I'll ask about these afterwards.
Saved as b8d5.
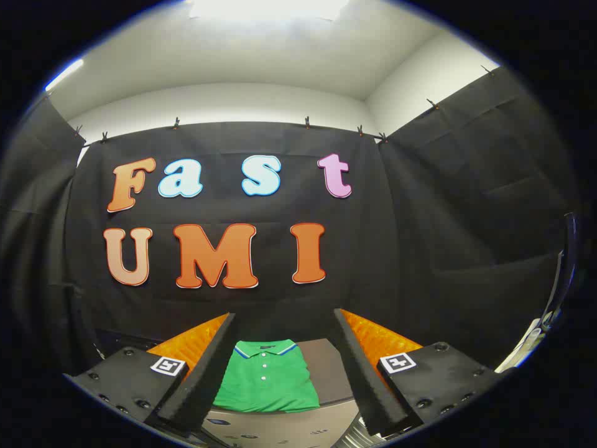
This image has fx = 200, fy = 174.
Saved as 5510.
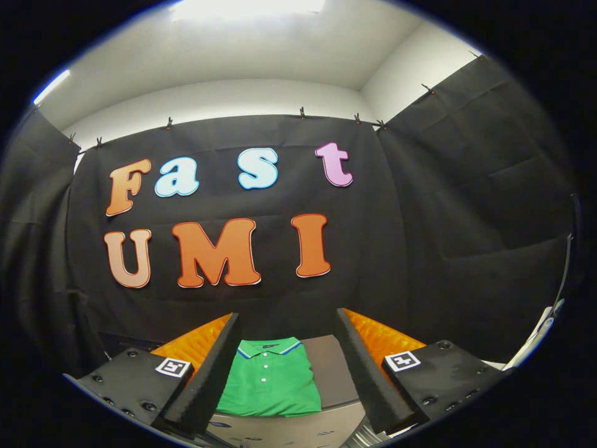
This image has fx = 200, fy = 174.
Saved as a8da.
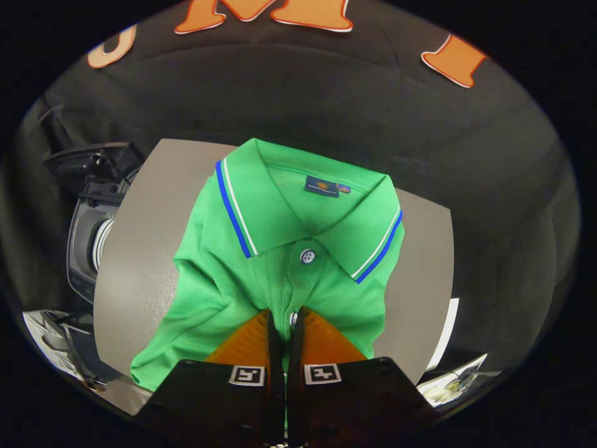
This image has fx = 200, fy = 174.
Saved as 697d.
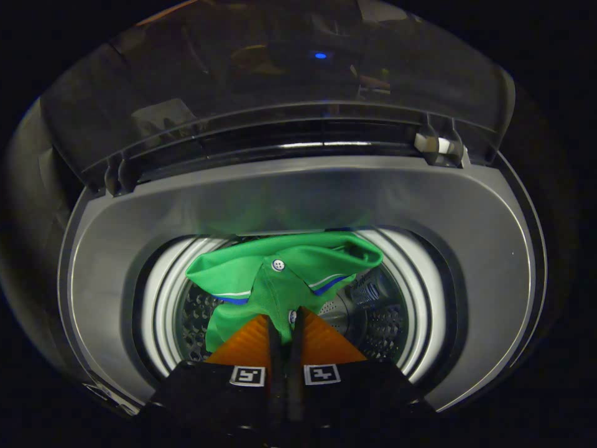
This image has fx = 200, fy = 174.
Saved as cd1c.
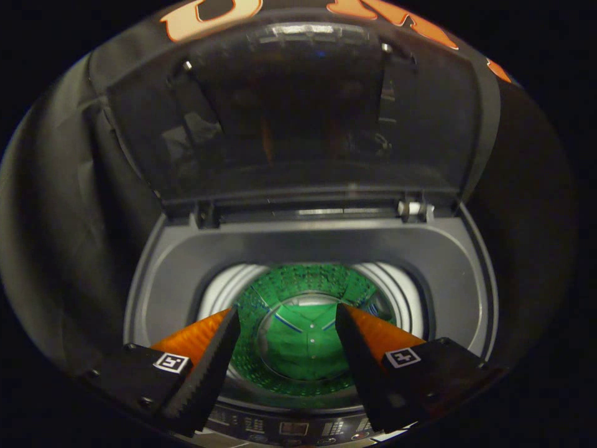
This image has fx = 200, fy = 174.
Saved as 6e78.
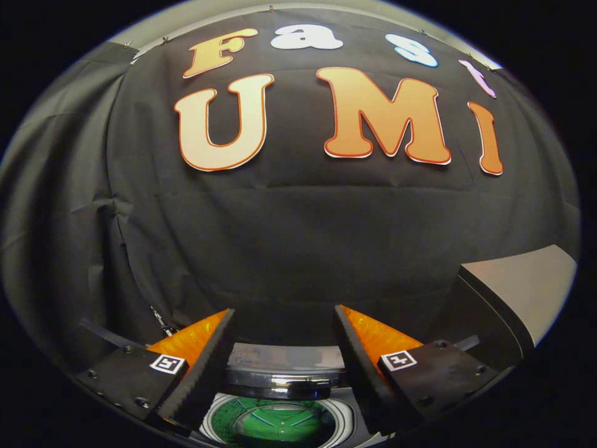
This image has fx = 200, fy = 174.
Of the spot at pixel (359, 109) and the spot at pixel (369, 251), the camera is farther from the spot at pixel (369, 251).
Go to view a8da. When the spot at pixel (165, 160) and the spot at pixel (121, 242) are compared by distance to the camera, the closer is the spot at pixel (121, 242).
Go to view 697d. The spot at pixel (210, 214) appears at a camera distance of 0.124 meters.
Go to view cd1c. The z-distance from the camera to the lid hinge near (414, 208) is 0.198 meters.
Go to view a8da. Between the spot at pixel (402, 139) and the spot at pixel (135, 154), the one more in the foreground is the spot at pixel (402, 139).
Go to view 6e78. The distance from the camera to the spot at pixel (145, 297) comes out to 0.548 meters.
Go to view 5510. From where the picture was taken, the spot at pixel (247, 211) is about 0.840 meters away.
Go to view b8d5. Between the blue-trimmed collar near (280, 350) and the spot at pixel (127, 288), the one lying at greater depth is the spot at pixel (127, 288).
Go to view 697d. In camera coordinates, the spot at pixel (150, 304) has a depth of 0.142 meters.
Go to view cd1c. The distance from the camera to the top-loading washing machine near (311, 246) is 0.226 meters.
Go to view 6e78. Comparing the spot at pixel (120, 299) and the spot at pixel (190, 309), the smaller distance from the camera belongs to the spot at pixel (120, 299).
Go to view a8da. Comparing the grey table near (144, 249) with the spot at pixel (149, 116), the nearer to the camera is the grey table near (144, 249).
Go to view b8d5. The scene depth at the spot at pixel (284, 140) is 1.020 meters.
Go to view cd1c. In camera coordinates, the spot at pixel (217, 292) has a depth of 0.237 meters.
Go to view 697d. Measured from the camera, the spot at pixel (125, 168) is 0.102 meters away.
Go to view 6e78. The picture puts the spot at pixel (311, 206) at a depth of 0.498 meters.
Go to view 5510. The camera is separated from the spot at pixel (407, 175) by 0.917 meters.
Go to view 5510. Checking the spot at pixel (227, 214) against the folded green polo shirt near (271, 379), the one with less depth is the folded green polo shirt near (271, 379).
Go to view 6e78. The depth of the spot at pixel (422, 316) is 0.575 meters.
